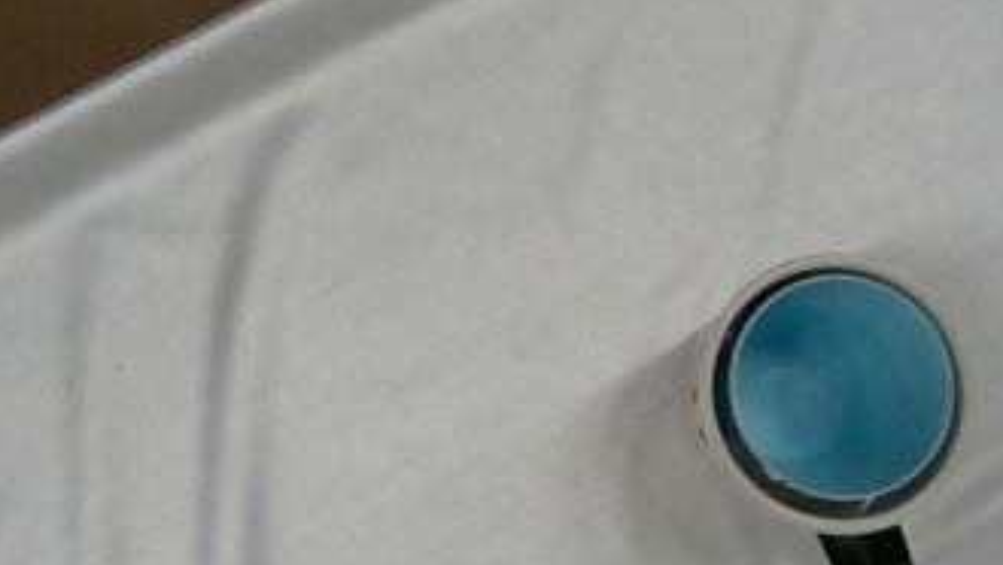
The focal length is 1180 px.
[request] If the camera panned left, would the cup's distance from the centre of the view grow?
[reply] Yes
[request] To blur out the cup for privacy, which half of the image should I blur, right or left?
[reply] Right
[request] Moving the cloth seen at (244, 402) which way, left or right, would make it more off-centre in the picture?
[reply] Left
